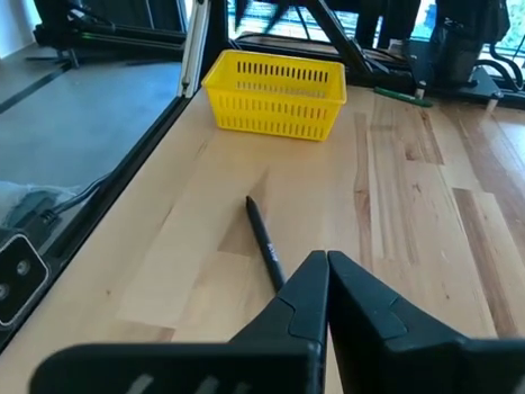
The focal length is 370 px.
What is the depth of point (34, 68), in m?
2.323
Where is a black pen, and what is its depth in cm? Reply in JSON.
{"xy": [268, 251], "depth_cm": 28.4}
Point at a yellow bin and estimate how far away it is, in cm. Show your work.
Pixel: (278, 95)
Edges: (204, 86), (342, 103)
Apparent size = √((342 - 204)² + (103 - 86)²) = 139 px
Actual size ≈ 14.5 cm
Distance from the camera = focal length × actual size / apparent size = 370 × 14.5 / 139 = 38.6 cm
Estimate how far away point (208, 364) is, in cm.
3.5
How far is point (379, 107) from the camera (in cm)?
50.4
